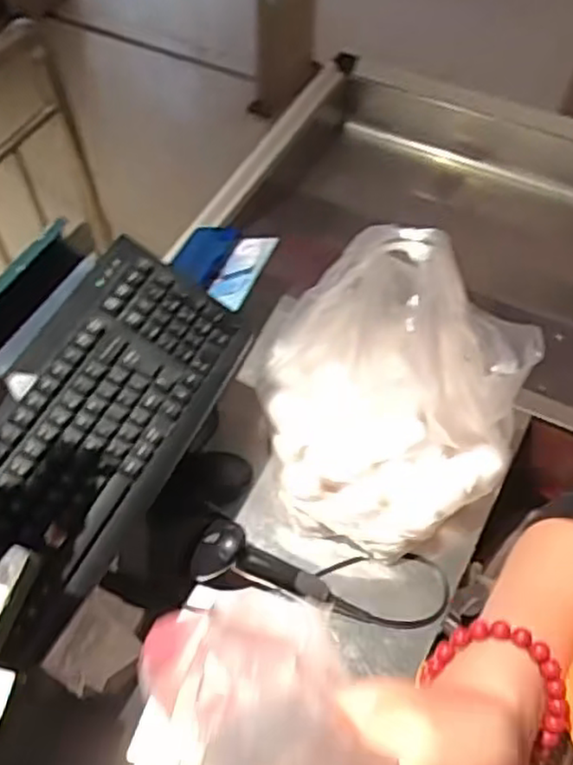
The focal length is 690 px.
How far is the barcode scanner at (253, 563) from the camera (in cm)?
71.3
